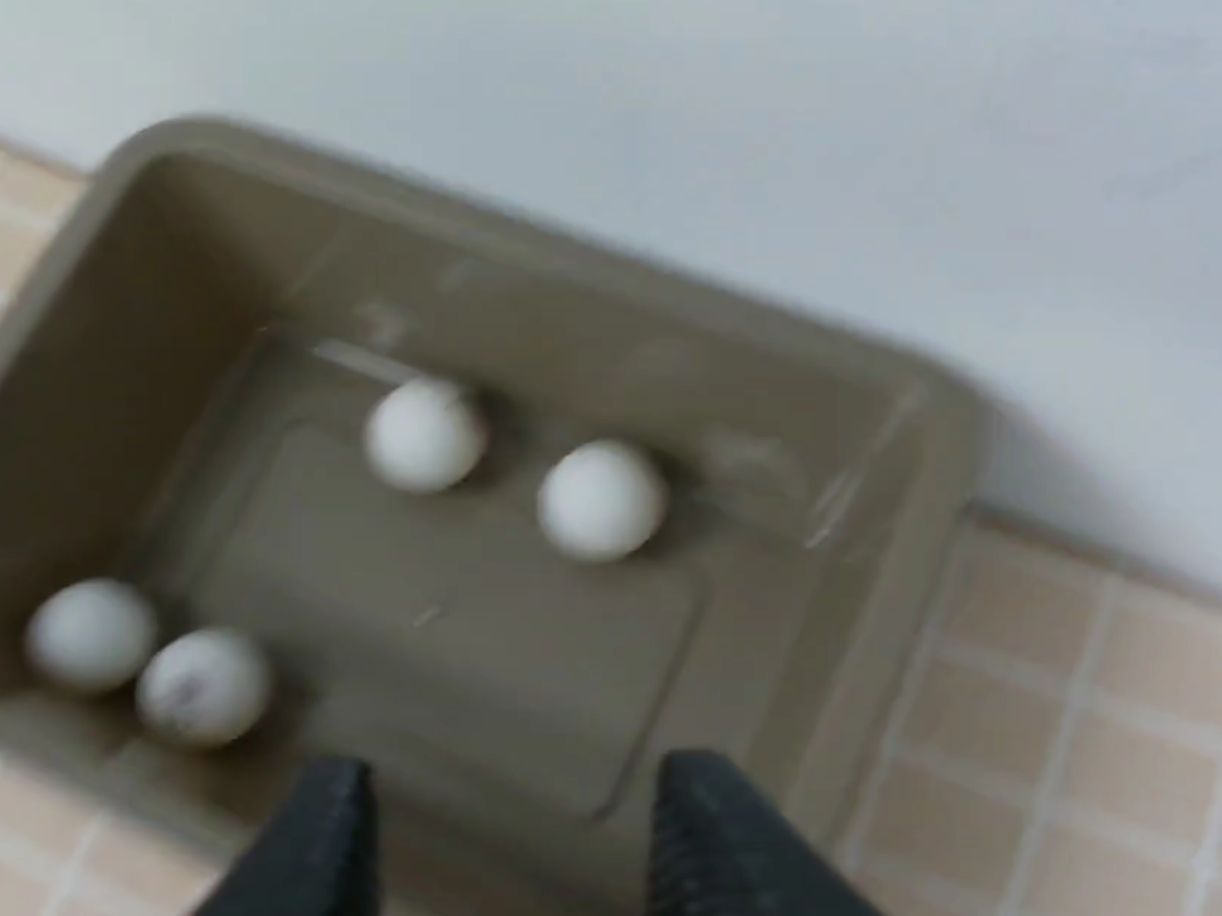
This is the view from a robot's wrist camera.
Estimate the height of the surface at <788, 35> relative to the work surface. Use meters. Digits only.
0.216
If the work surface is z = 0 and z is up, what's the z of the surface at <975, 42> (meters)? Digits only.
0.228
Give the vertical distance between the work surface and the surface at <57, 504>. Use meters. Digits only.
0.065
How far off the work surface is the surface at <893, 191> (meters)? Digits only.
0.168
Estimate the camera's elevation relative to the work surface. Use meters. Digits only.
0.452
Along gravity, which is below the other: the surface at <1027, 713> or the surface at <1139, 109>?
surface at <1027, 713>
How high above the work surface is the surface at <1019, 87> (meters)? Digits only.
0.218
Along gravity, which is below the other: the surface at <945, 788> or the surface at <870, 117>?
surface at <945, 788>
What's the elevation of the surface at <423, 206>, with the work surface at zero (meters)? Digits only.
0.101
